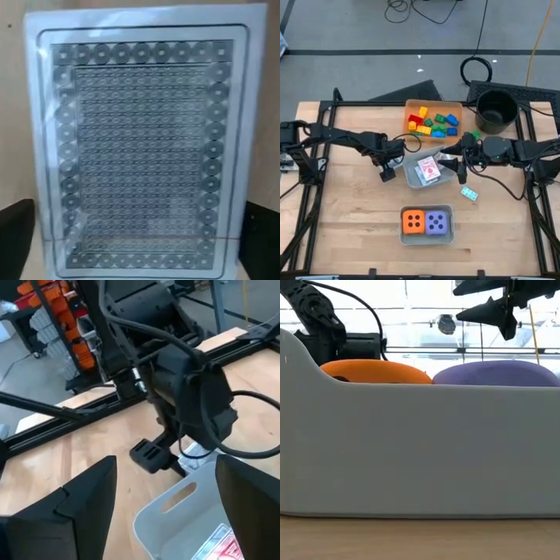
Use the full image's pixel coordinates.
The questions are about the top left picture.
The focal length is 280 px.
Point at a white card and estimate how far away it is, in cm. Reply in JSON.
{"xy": [140, 147], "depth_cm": 8.2}
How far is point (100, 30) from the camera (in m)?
0.07
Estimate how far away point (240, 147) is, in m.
0.08
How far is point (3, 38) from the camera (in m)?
0.09
